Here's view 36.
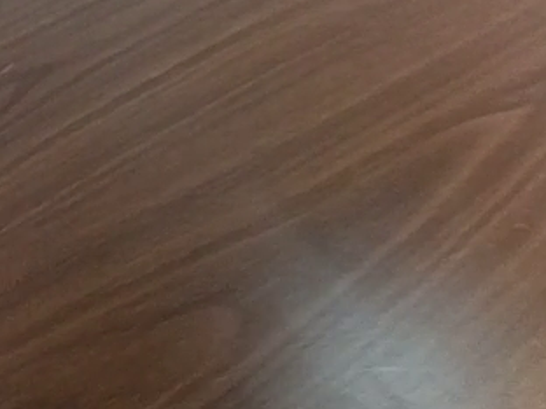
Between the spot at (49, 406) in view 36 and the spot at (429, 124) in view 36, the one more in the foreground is the spot at (49, 406) in view 36.
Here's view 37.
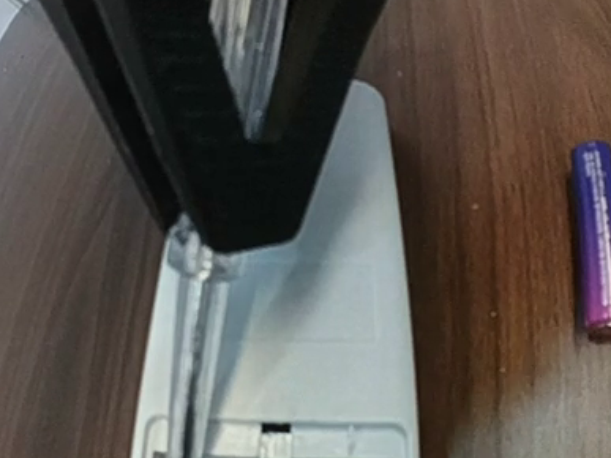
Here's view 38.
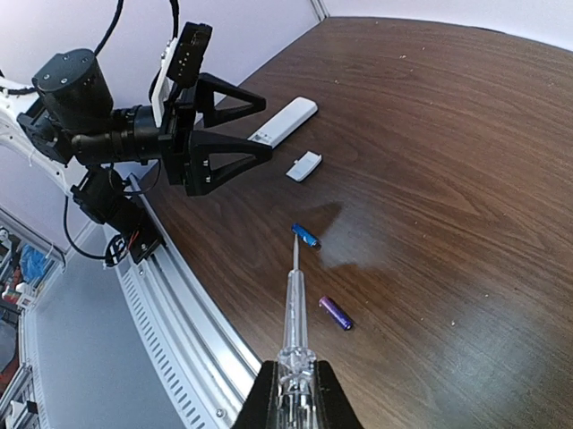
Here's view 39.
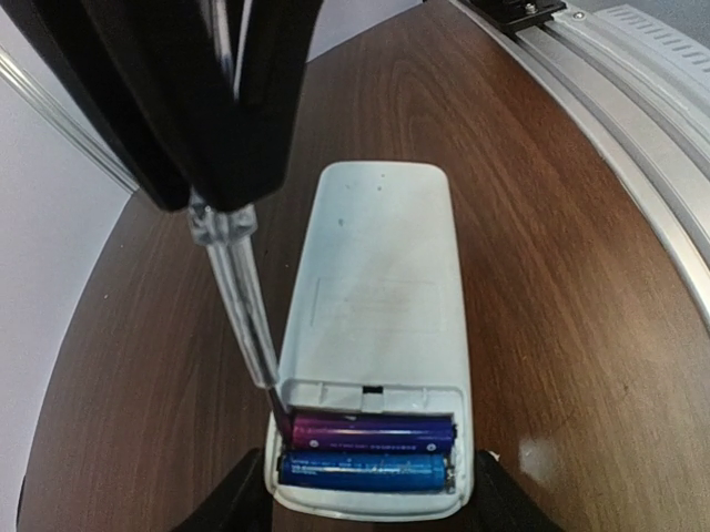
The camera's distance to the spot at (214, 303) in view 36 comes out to 24.9 cm.
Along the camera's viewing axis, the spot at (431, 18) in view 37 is 17.1 cm out.
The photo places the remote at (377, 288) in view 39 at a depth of 11.4 cm.
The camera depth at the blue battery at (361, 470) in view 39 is 8.4 cm.
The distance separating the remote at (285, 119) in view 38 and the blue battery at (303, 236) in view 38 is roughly 23.1 cm.
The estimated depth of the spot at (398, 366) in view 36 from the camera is 22.6 cm.
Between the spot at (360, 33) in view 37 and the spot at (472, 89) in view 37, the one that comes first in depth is the spot at (360, 33) in view 37.
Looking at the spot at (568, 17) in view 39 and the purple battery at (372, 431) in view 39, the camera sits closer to the purple battery at (372, 431) in view 39.
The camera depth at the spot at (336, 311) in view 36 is 24.1 cm.
